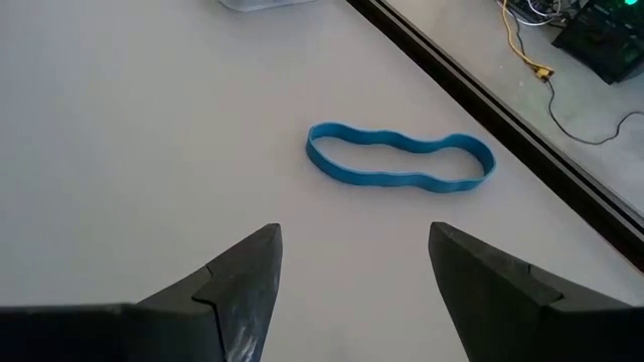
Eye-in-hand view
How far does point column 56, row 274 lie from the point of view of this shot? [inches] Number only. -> 7.3
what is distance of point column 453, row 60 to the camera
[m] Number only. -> 0.329
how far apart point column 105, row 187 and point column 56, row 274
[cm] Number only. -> 5.8
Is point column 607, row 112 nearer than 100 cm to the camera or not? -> no
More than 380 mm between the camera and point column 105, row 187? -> no
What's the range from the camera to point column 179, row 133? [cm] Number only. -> 24.9
